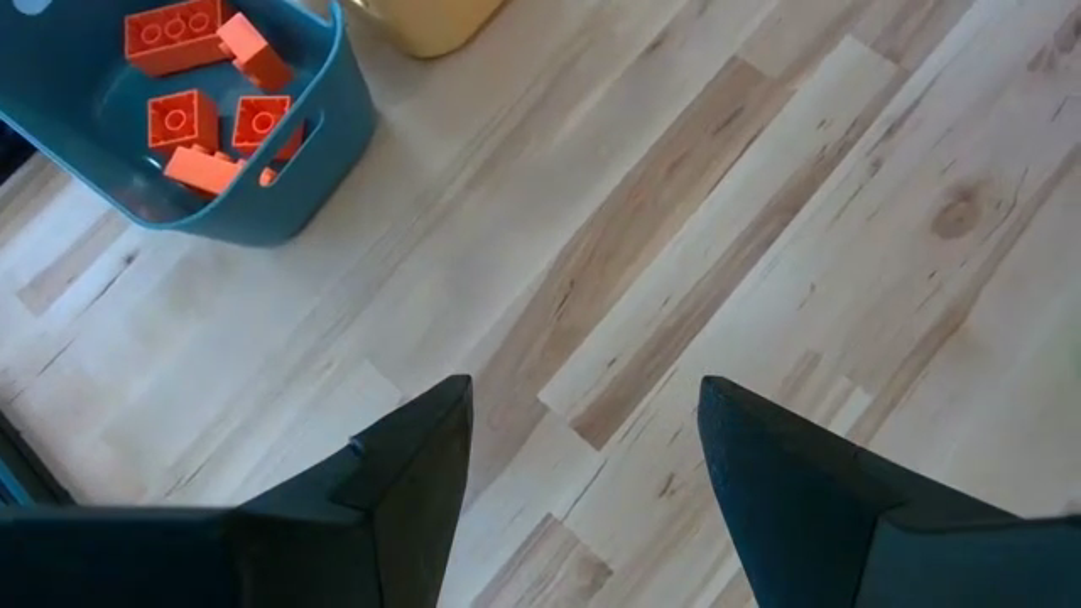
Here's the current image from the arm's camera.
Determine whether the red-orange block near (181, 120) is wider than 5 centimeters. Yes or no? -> no
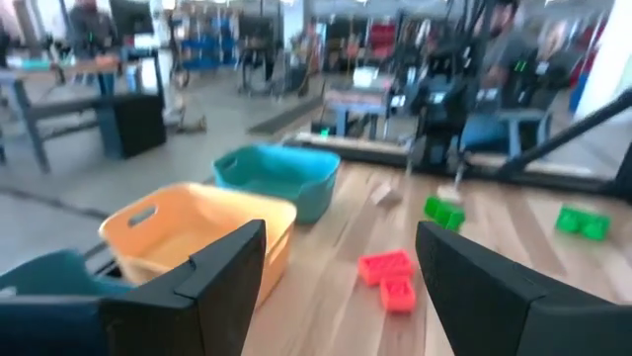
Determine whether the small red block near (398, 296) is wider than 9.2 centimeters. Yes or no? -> no
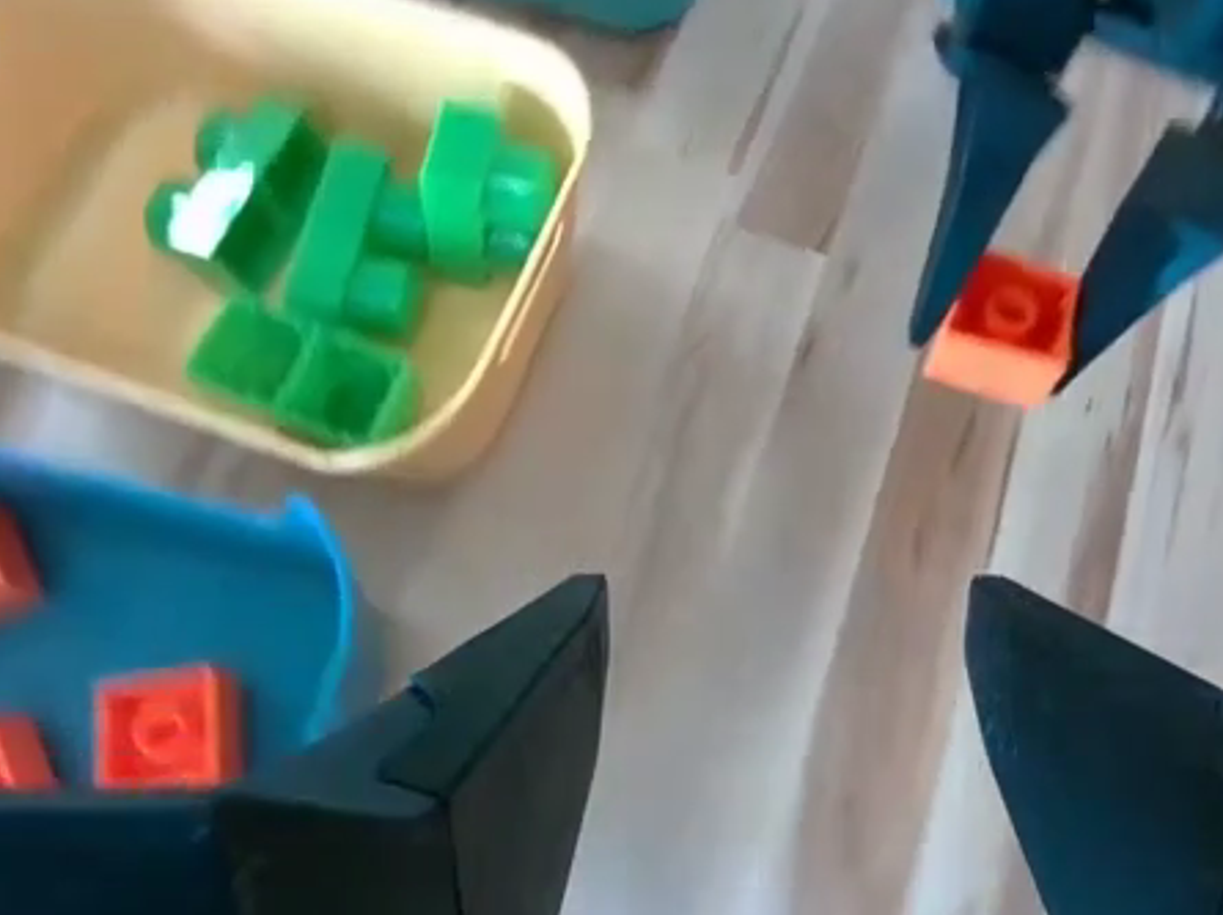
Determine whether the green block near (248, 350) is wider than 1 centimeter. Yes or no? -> yes
